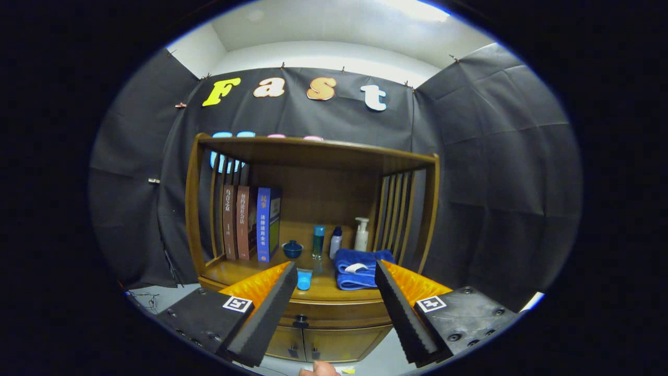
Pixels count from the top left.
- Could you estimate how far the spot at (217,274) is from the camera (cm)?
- 31.7 cm.
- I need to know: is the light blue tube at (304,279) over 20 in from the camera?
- No.
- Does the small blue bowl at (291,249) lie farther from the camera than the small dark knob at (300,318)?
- Yes.
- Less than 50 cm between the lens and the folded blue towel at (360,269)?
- Yes.
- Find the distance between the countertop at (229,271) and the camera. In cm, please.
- 35.5 cm.
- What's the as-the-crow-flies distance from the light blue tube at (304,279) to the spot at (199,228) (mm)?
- 300 mm.
